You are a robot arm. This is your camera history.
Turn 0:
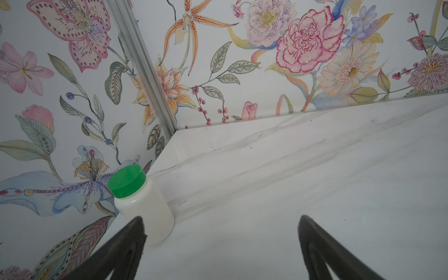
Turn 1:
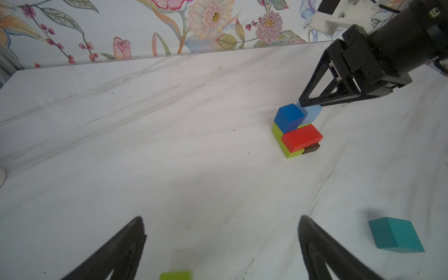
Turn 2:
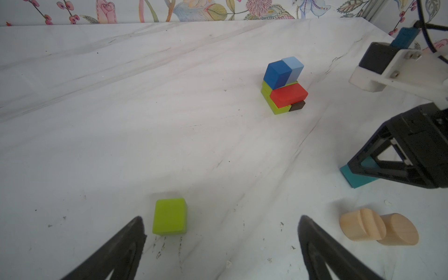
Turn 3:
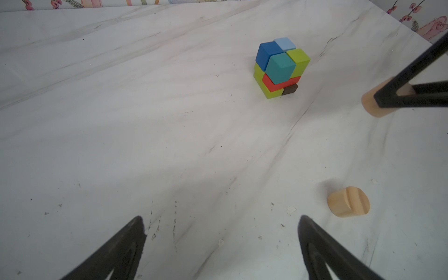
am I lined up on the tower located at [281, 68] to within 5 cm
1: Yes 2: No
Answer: 2
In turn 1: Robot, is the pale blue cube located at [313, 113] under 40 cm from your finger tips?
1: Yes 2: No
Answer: 1
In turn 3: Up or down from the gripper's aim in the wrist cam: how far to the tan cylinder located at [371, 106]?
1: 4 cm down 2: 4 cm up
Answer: 2
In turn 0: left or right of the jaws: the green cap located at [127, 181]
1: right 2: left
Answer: 2
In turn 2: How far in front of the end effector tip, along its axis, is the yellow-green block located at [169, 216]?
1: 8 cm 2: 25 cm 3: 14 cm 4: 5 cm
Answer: 4
